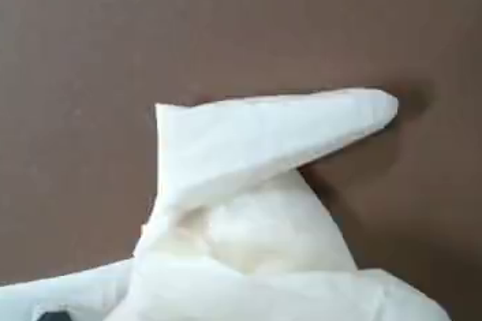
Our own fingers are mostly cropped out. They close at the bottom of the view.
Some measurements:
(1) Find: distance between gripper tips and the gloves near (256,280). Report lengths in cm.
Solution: 4.8 cm
